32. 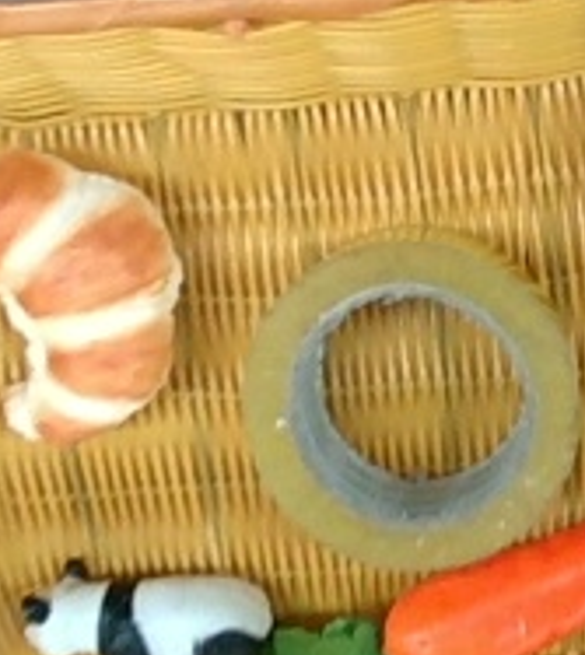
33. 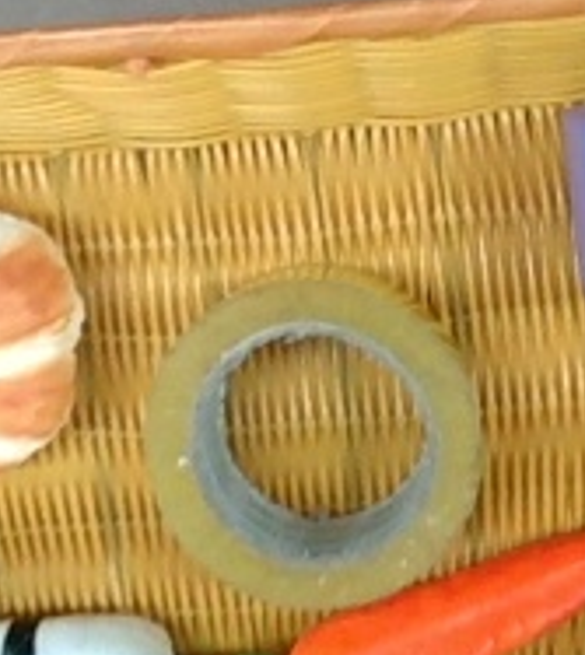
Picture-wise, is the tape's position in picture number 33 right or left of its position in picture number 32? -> left
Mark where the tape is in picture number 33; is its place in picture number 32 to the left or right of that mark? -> right
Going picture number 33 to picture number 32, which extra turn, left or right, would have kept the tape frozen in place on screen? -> right
